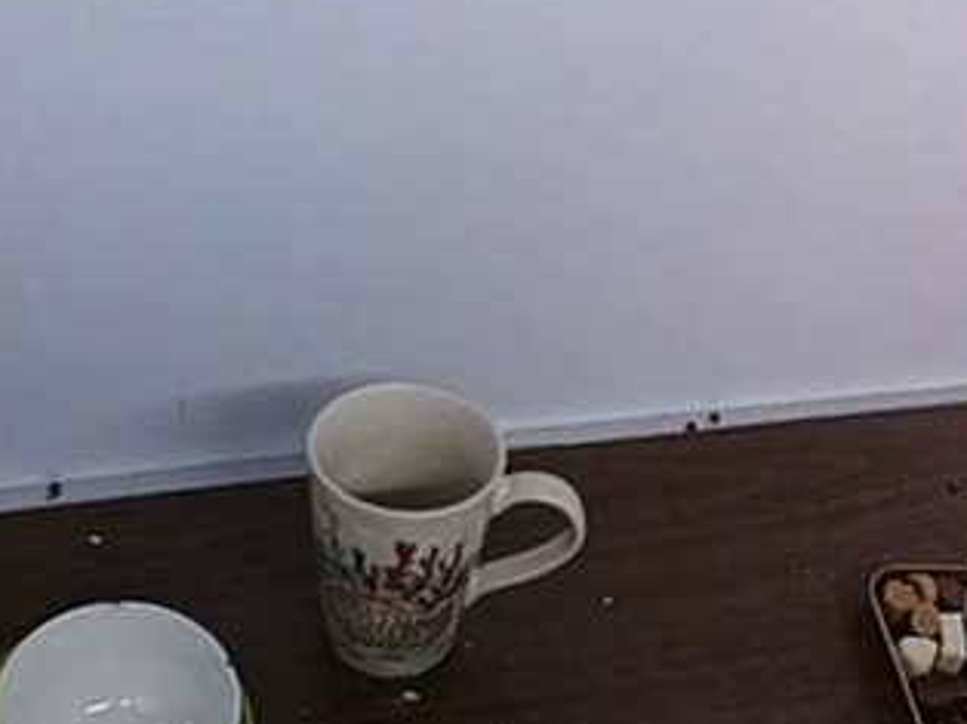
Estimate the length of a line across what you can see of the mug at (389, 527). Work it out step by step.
Physical size: about 11.4 cm
Edges: (322, 581), (503, 438)
Apparent size = sqrt((503 - 322)^2 + (581 - 438)^2) = 231 px
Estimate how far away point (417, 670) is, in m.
0.55
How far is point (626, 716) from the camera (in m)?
0.56
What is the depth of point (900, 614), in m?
0.63
